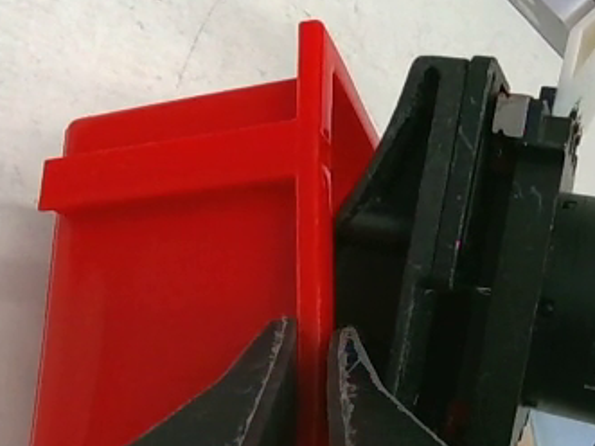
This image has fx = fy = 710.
The range from the camera to pixel (207, 294) is 6.3 inches.
From the look of it, pixel (24, 151) is 9.8 inches from the camera.
Measured point to point, pixel (331, 290) and pixel (207, 294) are 1.2 inches apart.
As for pixel (408, 267) and pixel (184, 54), the farther away is pixel (184, 54).
